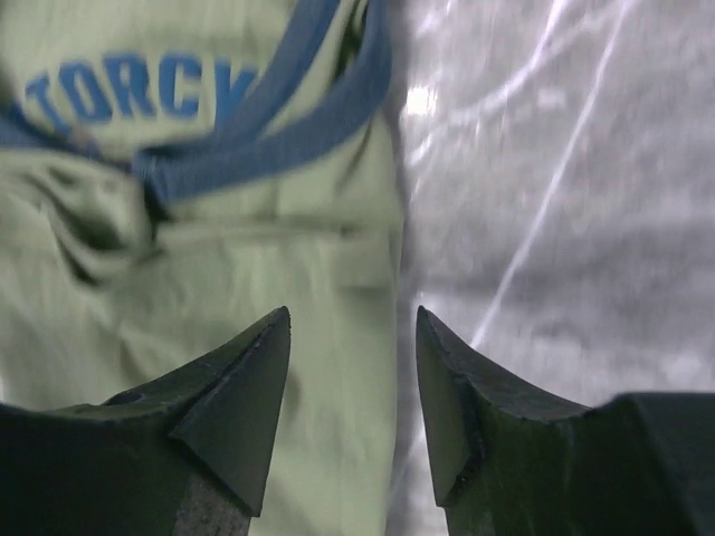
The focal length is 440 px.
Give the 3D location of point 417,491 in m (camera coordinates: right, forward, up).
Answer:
(0.025, 0.212, -0.110)

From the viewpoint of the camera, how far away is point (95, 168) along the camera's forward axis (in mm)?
185

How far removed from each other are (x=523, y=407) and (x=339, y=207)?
0.117m

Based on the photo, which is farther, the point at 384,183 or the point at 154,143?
the point at 154,143

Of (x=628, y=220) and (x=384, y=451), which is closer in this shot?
(x=628, y=220)

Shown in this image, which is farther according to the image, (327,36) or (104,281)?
(104,281)

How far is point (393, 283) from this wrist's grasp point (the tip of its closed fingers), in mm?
35

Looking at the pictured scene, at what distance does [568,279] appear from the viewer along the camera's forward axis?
0.531 feet

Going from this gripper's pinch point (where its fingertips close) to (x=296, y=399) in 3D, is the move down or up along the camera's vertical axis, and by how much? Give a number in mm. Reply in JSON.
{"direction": "down", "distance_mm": 43}

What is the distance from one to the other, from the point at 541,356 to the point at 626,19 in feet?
0.392

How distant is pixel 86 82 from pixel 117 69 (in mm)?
19

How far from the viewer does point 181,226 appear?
7.14 inches

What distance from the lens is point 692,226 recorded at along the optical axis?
145 millimetres

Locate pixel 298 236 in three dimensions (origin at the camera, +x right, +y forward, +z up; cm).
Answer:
(-2.7, 17.7, 1.2)

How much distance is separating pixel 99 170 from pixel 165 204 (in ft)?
0.112

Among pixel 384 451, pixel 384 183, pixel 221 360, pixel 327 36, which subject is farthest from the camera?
pixel 384 451

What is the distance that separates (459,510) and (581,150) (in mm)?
123

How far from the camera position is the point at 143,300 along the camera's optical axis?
0.600ft

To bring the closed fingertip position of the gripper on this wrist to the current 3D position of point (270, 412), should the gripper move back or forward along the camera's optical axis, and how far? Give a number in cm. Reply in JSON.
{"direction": "back", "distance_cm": 2.9}

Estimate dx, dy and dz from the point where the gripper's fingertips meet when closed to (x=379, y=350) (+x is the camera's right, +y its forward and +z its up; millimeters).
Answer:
(11, 35, -17)

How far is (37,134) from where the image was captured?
208mm

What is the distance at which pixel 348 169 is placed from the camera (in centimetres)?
16.5

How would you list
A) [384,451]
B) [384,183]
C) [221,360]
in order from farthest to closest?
[384,451] > [384,183] > [221,360]

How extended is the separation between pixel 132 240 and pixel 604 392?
199 mm

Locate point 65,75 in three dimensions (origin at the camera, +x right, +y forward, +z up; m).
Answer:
(-0.137, 0.198, 0.087)

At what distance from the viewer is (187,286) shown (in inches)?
7.38

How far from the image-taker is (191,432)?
0.222 ft
